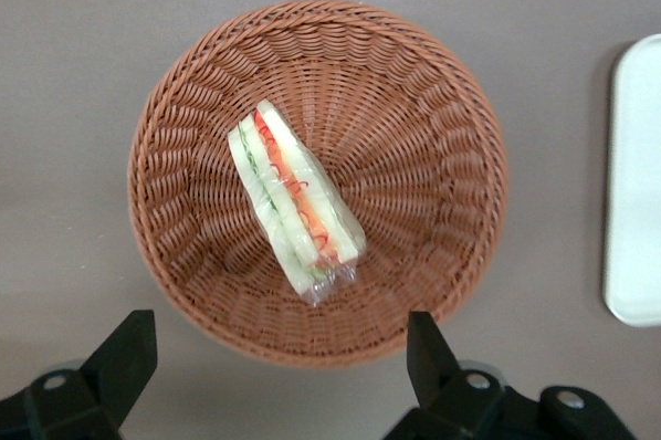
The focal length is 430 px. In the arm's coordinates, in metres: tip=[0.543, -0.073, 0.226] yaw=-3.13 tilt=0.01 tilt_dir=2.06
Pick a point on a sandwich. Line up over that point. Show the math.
Sandwich: at (292, 199)
Spot straight below the gripper: (296, 232)
Error right in the picture ≈ -0.003 m
Error up in the picture ≈ 0.017 m
Picture right, in the arm's axes = (cos(yaw), sin(yaw)) = (cos(-3.13), sin(-3.13)) = (-1.000, -0.012)
Picture up, in the arm's axes = (-sin(yaw), cos(yaw)) = (0.012, -1.000)
Move = error right × picture right + error up × picture up = -0.003 × (-1.000, -0.012) + 0.017 × (0.012, -1.000) = (0.003, -0.017) m
Target = tip + move = (0.543, -0.073) + (0.003, -0.017) = (0.546, -0.090) m
Distance to move = √(0.003² + (-0.017)²) = 0.017 m
Lined up to begin with (within 0.02 m)? 0.017 < 0.02, so yes
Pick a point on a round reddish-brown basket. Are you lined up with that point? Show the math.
Round reddish-brown basket: at (425, 108)
Spot straight below the gripper: (296, 232)
Error right in the picture ≈ 0.105 m
Error up in the picture ≈ 0.076 m
Picture right, in the arm's axes = (cos(yaw), sin(yaw)) = (cos(-3.13), sin(-3.13)) = (-1.000, -0.012)
Picture up, in the arm's axes = (-sin(yaw), cos(yaw)) = (0.012, -1.000)
Move = error right × picture right + error up × picture up = 0.105 × (-1.000, -0.012) + 0.076 × (0.012, -1.000) = (-0.104, -0.077) m
Target = tip + move = (0.543, -0.073) + (-0.104, -0.077) = (0.439, -0.150) m
Distance to move = √((-0.104)² + (-0.077)²) = 0.129 m
Lined up (within 0.02 m)? 0.129 ≥ 0.02, so no
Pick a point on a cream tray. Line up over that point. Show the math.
Cream tray: at (640, 197)
Spot straight below the gripper: (296, 232)
Error right in the picture ≈ 0.309 m
Error up in the picture ≈ -0.006 m (measured in the arm's xy plane; from this camera angle, the point appears above the landing spot)
Picture right, in the arm's axes = (cos(yaw), sin(yaw)) = (cos(-3.13), sin(-3.13)) = (-1.000, -0.012)
Picture up, in the arm's axes = (-sin(yaw), cos(yaw)) = (0.012, -1.000)
Move = error right × picture right + error up × picture up = 0.309 × (-1.000, -0.012) + (-0.006) × (0.012, -1.000) = (-0.309, 0.002) m
Target = tip + move = (0.543, -0.073) + (-0.309, 0.002) = (0.234, -0.071) m
Distance to move = √((-0.309)² + 0.002²) = 0.309 m
Lined up to begin with (within 0.02 m)? 0.309 ≥ 0.02, so no
